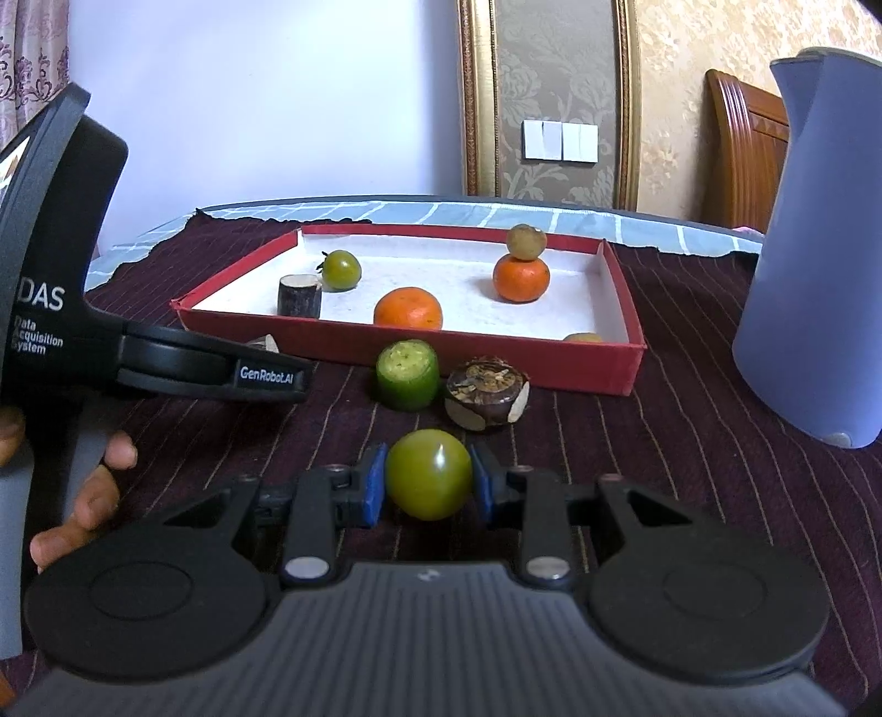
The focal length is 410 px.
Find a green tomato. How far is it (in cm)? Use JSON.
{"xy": [428, 475], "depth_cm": 12.2}
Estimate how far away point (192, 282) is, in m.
0.419
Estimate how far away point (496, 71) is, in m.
0.732
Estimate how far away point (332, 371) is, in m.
0.249
